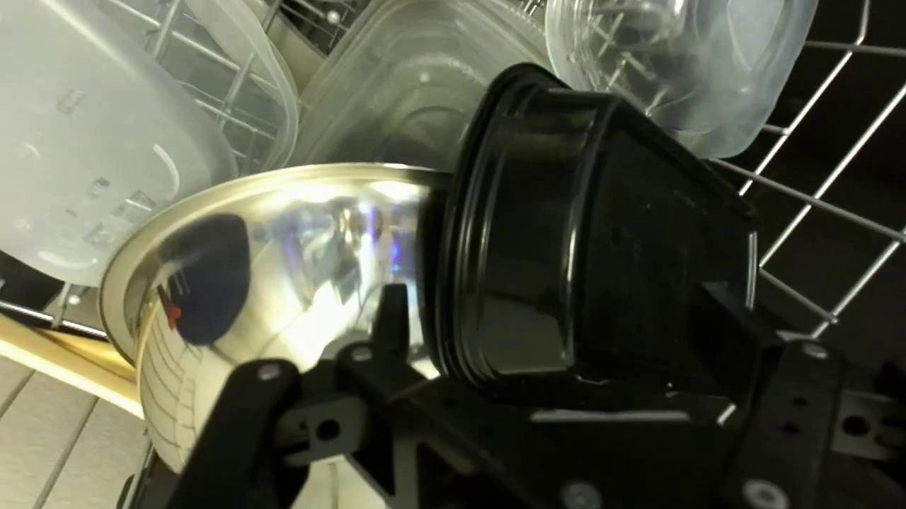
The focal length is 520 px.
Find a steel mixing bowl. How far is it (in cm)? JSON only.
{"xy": [246, 278], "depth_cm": 23.7}
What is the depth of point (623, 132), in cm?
18.5
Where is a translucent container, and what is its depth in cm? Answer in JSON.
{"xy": [694, 57], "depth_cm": 25.6}
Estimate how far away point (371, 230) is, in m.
0.233
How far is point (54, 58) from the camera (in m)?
0.194
